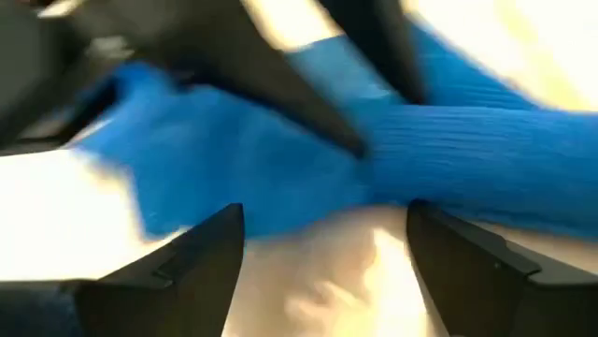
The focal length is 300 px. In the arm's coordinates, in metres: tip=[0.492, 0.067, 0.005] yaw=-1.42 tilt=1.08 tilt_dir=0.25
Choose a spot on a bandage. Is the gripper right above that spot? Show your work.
Bandage: at (448, 164)
Where the gripper would land: (329, 229)
Error right in the image: about 0.041 m
Error up in the image: about 0.004 m
Image right, in the arm's axes = (cos(yaw), sin(yaw)) = (cos(-1.42), sin(-1.42)) = (0.150, -0.989)
Image up, in the arm's axes = (-sin(yaw), cos(yaw)) = (0.989, 0.150)
Move = error right * image right + error up * image up = 0.041 * (0.150, -0.989) + 0.004 * (0.989, 0.150) = (0.010, -0.040) m
Goal = tip + move = (0.492, 0.067) + (0.010, -0.040) = (0.502, 0.027) m
Distance to move = sqrt(0.010^2 + (-0.040)^2) = 0.041 m
Lined up (within 0.02 m)? 0.041 >= 0.02, so no
